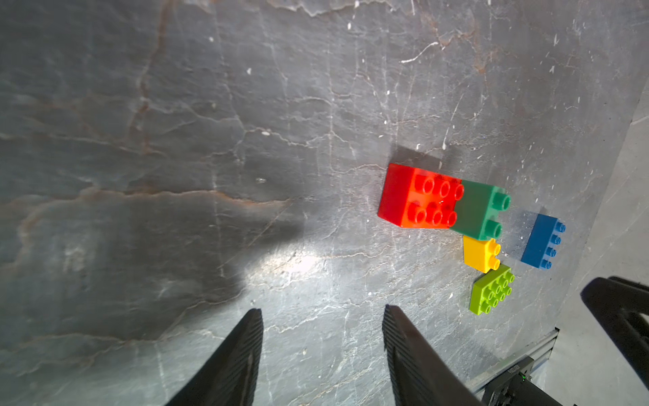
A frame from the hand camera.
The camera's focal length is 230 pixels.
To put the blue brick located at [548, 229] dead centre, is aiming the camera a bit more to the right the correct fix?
Yes
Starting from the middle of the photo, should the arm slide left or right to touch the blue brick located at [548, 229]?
Right
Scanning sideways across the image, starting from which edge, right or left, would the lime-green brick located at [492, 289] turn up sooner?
Right
